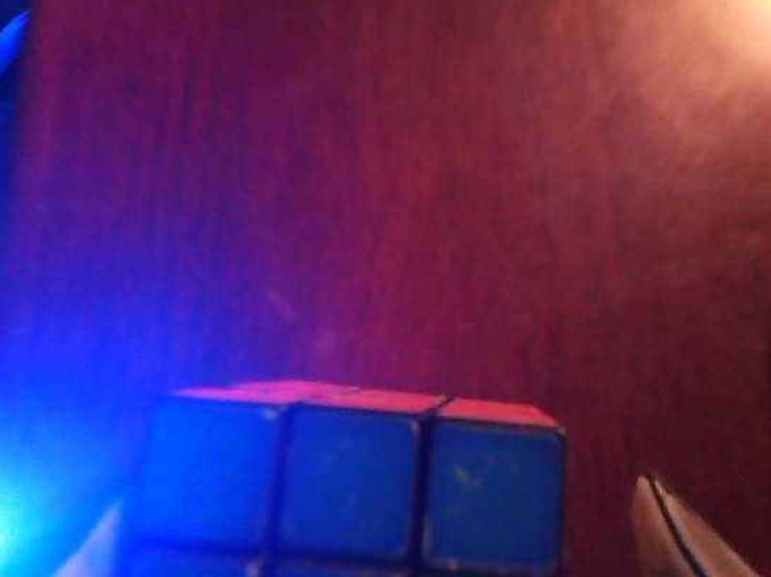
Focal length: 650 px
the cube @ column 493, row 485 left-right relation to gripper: right
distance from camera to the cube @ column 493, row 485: 0.08m
